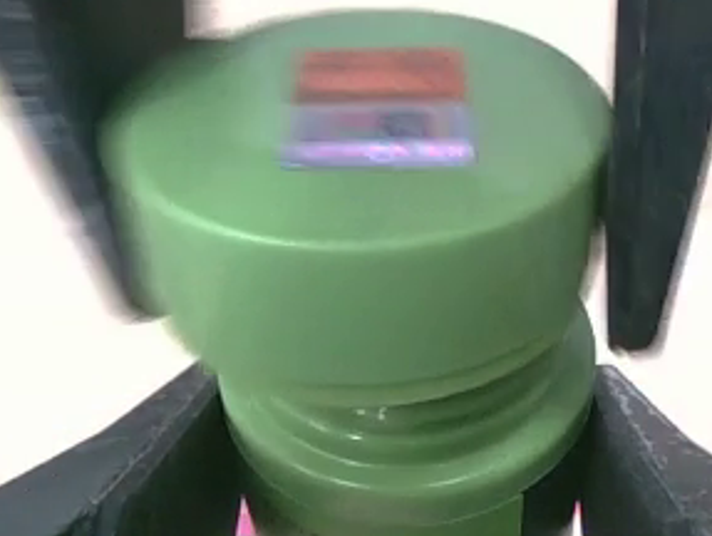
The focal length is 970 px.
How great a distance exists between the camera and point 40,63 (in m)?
0.090

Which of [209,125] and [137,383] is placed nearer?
[209,125]

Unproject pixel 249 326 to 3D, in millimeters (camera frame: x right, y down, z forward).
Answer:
(-9, 5, 86)

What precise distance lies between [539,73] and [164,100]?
3.8 centimetres

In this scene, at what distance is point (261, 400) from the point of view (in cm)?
11.8

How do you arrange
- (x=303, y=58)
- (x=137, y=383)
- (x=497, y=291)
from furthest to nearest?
(x=137, y=383), (x=303, y=58), (x=497, y=291)

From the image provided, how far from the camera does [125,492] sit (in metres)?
0.097

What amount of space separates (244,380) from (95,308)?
1.094 feet

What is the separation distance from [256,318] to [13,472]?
0.319m

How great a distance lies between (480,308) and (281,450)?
0.040 m

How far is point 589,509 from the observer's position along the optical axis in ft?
0.435

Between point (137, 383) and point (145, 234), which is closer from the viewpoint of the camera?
point (145, 234)

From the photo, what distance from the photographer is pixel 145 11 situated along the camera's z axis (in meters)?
0.108

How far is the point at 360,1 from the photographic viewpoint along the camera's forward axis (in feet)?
1.635

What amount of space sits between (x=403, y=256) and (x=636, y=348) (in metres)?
0.034

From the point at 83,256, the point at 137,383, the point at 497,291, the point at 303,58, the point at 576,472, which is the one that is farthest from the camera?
the point at 83,256

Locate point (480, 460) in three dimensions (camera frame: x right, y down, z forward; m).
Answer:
(0.014, 0.022, 0.110)

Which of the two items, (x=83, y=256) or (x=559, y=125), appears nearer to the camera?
(x=559, y=125)

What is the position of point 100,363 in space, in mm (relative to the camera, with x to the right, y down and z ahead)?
(-99, 37, 395)

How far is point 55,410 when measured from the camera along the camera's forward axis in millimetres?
385

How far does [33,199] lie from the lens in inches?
17.86

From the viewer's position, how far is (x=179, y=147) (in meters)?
0.091

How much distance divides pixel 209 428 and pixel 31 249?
13.22 inches
